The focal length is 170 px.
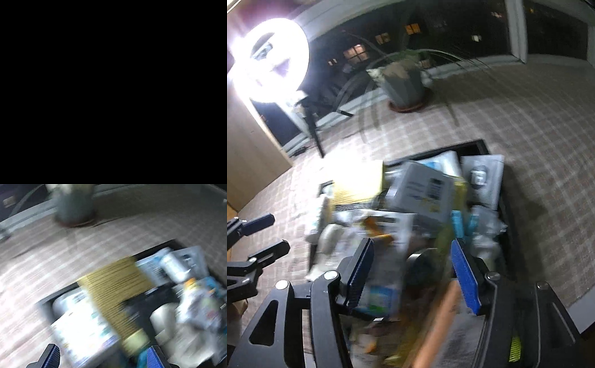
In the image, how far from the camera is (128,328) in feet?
0.668

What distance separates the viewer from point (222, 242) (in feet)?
1.653

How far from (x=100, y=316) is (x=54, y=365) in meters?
0.105

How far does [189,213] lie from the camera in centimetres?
60.5

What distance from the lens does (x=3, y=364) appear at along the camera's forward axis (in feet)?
0.679

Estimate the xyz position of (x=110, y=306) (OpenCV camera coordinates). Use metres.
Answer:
(-0.004, 0.039, 0.218)

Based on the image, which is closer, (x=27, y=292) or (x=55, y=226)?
(x=27, y=292)

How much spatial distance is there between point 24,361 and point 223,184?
1.576 m

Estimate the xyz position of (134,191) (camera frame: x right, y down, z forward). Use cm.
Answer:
(9.8, -38.1, 69.4)

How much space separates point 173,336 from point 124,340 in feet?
0.200

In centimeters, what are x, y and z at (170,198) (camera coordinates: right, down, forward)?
(26.0, -36.1, 69.4)

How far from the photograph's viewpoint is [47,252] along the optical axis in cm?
38.3

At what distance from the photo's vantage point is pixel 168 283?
0.731ft

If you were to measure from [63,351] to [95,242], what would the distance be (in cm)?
27.0

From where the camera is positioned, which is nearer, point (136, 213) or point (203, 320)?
point (203, 320)

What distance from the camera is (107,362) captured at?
0.185 meters

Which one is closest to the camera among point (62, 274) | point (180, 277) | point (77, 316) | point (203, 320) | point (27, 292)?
point (203, 320)

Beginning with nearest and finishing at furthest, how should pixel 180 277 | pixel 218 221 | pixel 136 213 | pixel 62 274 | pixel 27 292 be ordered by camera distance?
pixel 180 277 → pixel 27 292 → pixel 62 274 → pixel 136 213 → pixel 218 221

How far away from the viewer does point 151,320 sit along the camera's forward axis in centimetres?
18.8

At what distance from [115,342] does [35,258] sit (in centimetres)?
29.0

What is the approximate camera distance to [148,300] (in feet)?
0.684

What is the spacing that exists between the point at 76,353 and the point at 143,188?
0.774 m

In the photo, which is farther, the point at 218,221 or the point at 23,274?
the point at 218,221
